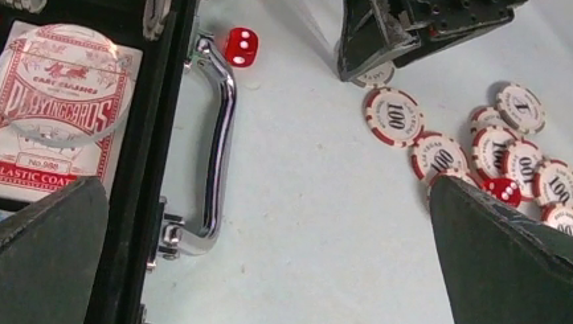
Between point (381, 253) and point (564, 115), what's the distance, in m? It comes to 0.190 m.
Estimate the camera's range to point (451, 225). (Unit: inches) It's 5.3 in away.
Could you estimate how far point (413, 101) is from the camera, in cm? Roughly 36.9 cm.
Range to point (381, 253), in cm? Point (381, 253) sits about 32.4 cm away.
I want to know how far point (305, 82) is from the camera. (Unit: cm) Around 35.0 cm.
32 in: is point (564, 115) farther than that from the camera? No.
